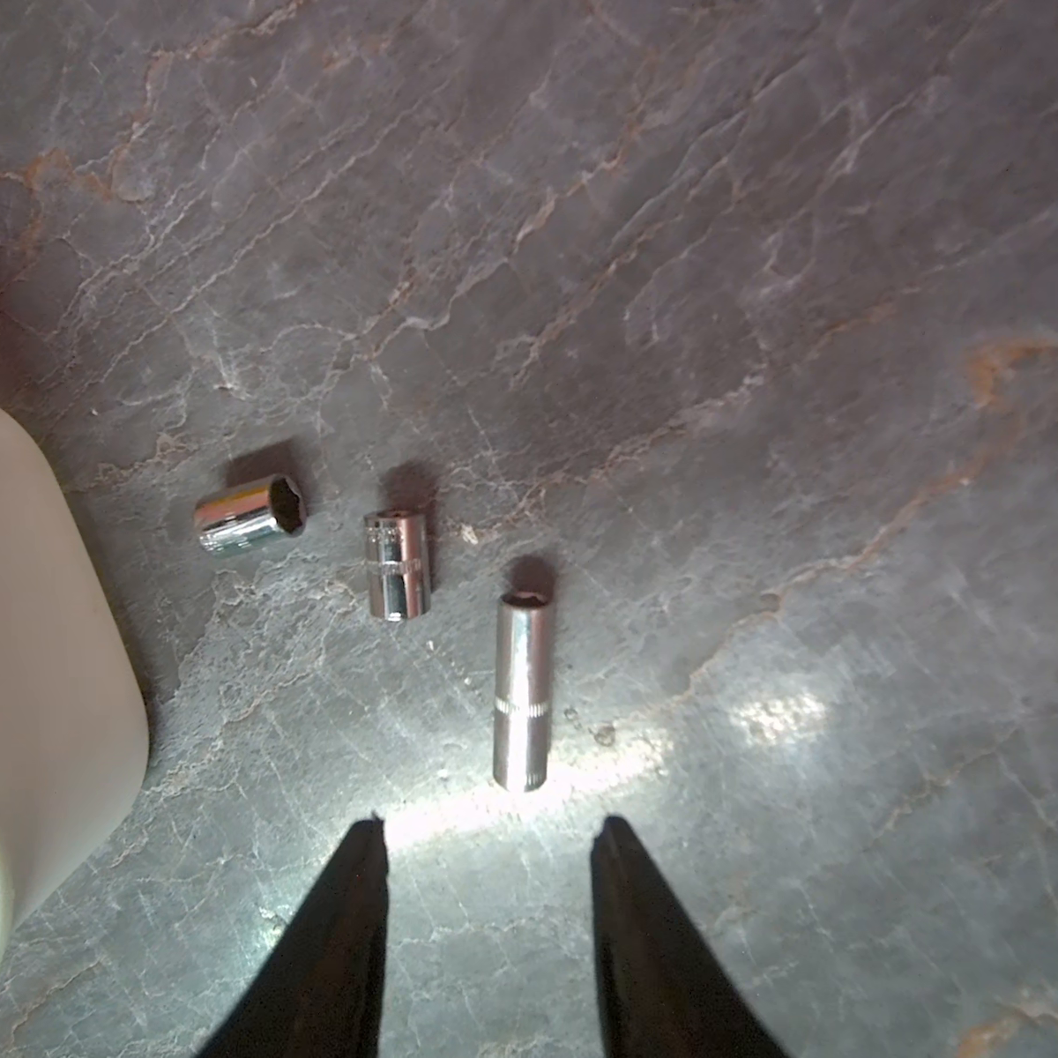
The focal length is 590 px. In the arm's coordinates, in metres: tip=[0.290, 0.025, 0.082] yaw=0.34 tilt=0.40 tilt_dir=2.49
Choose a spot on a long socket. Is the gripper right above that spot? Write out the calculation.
Long socket: at (521, 692)
Where the gripper would land: (536, 697)
Gap right in the picture ≈ -0.004 m
Gap up in the picture ≈ 0.000 m
Picture right, in the arm's axes = (cos(yaw), sin(yaw)) = (cos(0.34), sin(0.34)) = (0.943, 0.333)
Picture up, in the arm's axes = (-sin(yaw), cos(yaw)) = (-0.333, 0.943)
Move = gap right × picture right + gap up × picture up = -0.004 × (0.943, 0.333) + 0.000 × (-0.333, 0.943) = (-0.004, -0.001) m
Target = tip + move = (0.290, 0.025) + (-0.004, -0.001) = (0.286, 0.024) m
Distance to move = √((-0.004)² + (-0.001)²) = 0.004 m
Lined up (within 0.02 m)? 0.004 < 0.02, so yes
